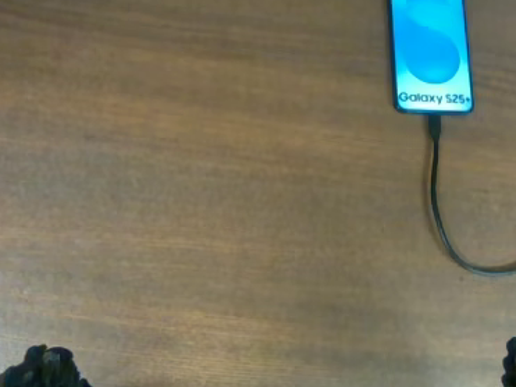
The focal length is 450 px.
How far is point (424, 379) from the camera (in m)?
0.378
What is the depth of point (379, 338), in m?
0.378
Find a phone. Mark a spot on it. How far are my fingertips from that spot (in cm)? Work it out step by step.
Where the fingertips would meet: at (291, 371), depth ≈ 9.5 cm
Phone: at (426, 0), depth ≈ 43.4 cm
Ahead = object depth - fingertip depth = 43.4 - 9.5 = 33.9 cm
Right of the fingertips ≈ 12.7 cm
Down from the fingertips ≈ -23.7 cm
Distance = sqrt(ahead^2 + right^2 + down^2) = sqrt(33.9^2 + 12.7^2 + (-23.7)^2) = 43.3 cm
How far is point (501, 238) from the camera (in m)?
0.410
